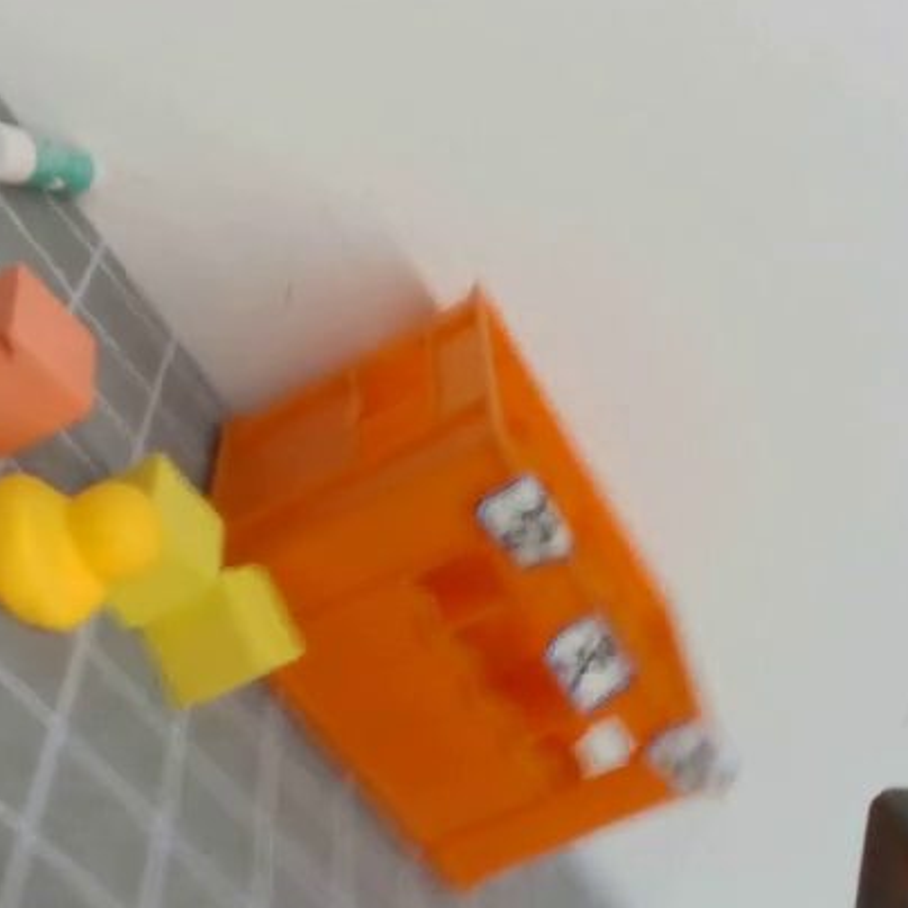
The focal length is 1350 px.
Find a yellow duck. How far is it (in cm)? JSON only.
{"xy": [48, 551], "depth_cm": 38.9}
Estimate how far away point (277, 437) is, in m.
0.557
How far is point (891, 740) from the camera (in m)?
0.737
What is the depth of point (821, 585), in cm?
68.3
